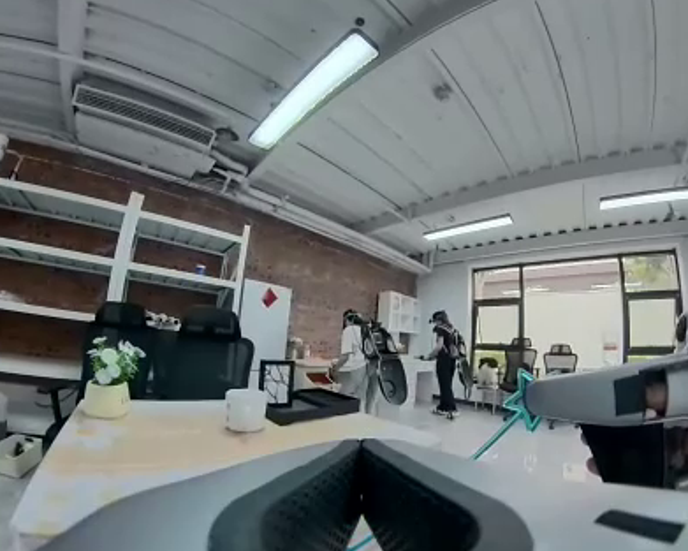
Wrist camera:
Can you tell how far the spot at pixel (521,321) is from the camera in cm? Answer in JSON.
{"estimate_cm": 382}
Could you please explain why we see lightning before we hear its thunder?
Light travels much faster through air than sound does.
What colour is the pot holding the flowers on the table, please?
Pale yellow.
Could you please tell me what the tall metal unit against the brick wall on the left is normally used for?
It is a shelving unit, normally used for storing or displaying things.
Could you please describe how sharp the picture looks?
Rather soft, with little fine detail.
